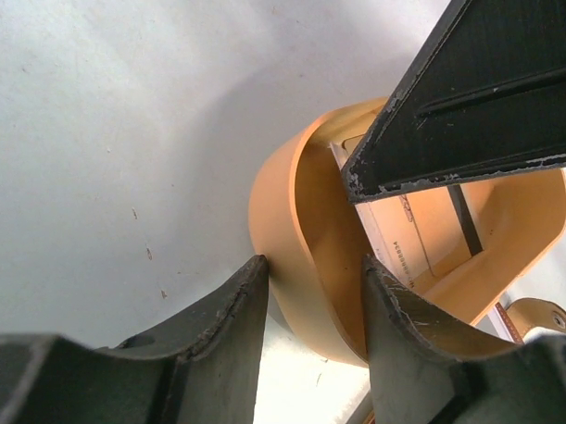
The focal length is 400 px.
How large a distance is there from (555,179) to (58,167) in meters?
0.25

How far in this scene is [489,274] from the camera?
0.675ft

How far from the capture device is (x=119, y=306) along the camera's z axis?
0.448 ft

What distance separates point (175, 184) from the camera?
0.506 ft

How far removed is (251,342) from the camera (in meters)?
0.11

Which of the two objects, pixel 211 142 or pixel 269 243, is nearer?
pixel 269 243

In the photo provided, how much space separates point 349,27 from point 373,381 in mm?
187

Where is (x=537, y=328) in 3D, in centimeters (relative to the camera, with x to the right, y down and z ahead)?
(15.9, 7.2, 23.3)

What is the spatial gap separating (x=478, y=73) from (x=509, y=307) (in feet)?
0.59

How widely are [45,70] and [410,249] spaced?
0.567ft

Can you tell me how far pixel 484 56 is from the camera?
10.9 cm

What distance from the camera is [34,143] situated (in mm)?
135

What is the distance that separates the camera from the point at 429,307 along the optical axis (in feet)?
0.30

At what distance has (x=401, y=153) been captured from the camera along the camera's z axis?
0.412ft

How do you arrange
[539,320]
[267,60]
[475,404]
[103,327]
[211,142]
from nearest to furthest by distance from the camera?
[475,404] → [103,327] → [211,142] → [267,60] → [539,320]

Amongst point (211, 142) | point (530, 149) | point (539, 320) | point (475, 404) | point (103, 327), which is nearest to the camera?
point (475, 404)

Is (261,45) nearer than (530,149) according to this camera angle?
No

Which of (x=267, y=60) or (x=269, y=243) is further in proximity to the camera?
(x=267, y=60)

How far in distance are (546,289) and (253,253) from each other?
224mm

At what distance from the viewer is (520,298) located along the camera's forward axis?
0.25 metres

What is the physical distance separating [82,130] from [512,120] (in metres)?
0.14

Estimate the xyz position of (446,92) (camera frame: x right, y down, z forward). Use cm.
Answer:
(4.9, -3.6, 11.6)

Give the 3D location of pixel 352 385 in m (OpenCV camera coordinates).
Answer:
(0.031, 0.077, 0.173)
